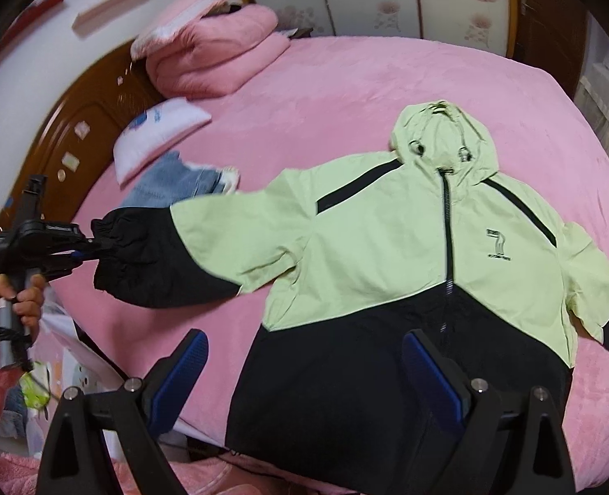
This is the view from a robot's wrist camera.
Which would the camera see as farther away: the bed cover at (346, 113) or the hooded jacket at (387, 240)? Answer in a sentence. The more distant is the bed cover.
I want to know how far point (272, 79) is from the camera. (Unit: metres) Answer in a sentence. It's about 0.896 meters away.
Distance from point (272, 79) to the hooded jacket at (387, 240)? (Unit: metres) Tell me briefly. About 0.903 meters.
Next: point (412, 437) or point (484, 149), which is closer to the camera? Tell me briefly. Point (412, 437), I think.
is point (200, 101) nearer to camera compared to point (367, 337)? Nope.
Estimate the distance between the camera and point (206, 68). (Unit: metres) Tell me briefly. Roughly 0.863 meters.
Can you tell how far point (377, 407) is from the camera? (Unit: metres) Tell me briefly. Close to 0.288 meters.
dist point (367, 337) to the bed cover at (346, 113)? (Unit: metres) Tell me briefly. Roughly 0.576 meters.
